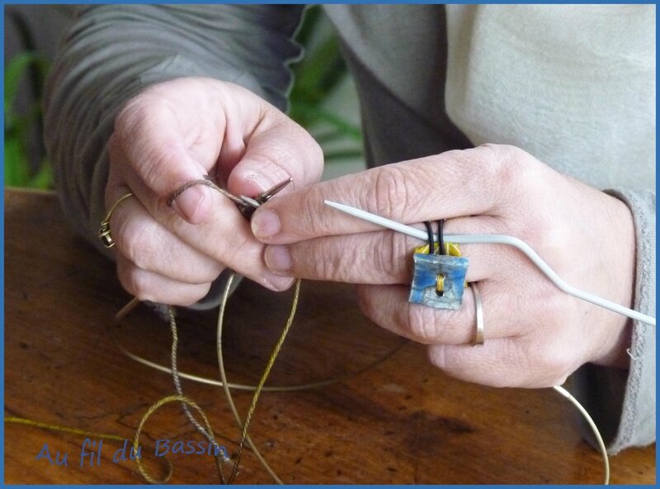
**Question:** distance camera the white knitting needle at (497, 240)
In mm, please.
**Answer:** 306mm.

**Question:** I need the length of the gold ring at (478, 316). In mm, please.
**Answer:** 19mm.

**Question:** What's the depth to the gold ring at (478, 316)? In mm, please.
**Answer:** 316mm.

